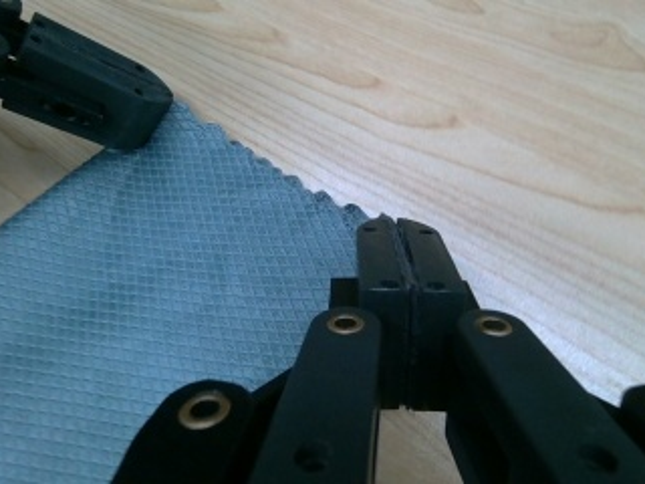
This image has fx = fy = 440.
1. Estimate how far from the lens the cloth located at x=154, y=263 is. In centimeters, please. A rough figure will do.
The cloth located at x=154, y=263 lies at roughly 14 cm from the camera.
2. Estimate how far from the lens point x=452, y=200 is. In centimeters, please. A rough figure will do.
Point x=452, y=200 lies at roughly 14 cm from the camera.
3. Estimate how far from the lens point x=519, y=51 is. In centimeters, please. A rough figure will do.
Point x=519, y=51 lies at roughly 16 cm from the camera.
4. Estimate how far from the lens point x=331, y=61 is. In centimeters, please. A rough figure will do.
Point x=331, y=61 lies at roughly 17 cm from the camera.
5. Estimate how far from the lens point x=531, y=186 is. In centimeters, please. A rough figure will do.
Point x=531, y=186 lies at roughly 13 cm from the camera.
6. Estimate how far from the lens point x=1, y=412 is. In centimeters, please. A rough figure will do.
Point x=1, y=412 lies at roughly 12 cm from the camera.
